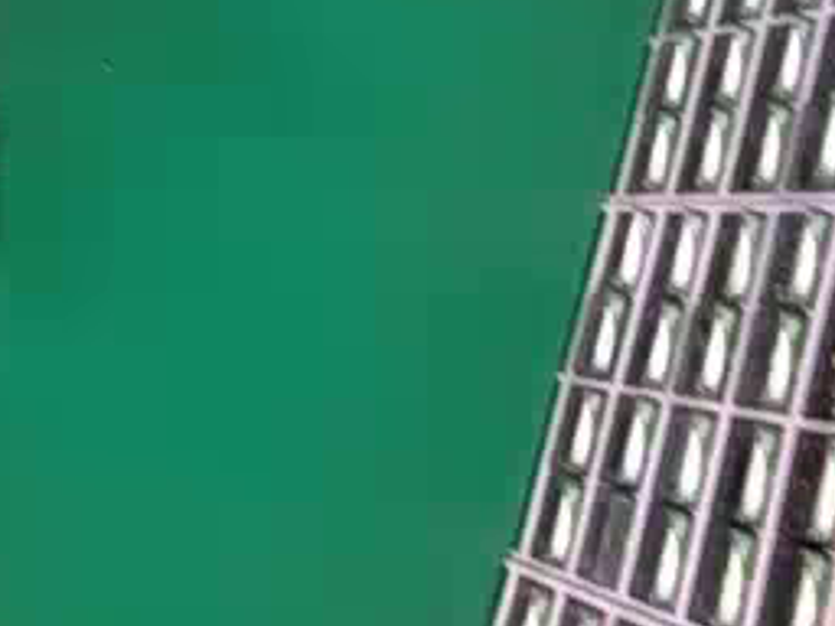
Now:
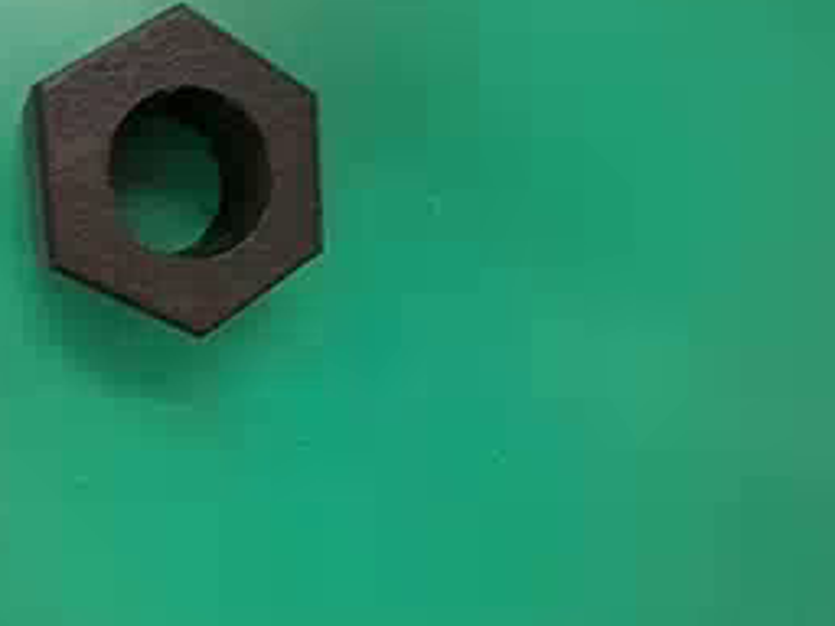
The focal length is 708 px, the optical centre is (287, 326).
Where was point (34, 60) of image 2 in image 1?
out of view
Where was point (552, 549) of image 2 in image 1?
[292, 357]
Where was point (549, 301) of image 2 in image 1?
[239, 142]
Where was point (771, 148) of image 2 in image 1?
out of view
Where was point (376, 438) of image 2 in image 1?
[106, 297]
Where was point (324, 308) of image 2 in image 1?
[20, 186]
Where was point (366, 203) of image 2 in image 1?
[36, 77]
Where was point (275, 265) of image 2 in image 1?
out of view
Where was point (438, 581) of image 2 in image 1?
[198, 408]
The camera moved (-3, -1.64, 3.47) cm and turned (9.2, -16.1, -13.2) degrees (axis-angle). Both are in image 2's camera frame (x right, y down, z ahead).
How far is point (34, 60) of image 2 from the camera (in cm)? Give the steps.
In image 1: out of view, so can't triangulate
Depth by eye ≈ 23.5 cm
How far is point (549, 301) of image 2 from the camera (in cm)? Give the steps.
In image 1: (239, 142)
Lens distortion: small
Without the rotation = (239, 142) rotated by (-9.2, 16.1, 13.2) degrees = (468, 273)
Disparity in x = 468 - 549 = -81 px
Pixels from centre = 468 - 287 = 181 px
Depth = (focal length · move right - pixels from centre · move ahead) / disparity = (708 · (-3) - 181 · 3.47) / (-81) = (-2124 - 628.07) / (-81) = -2752.07 / (-81) = 34.0 cm
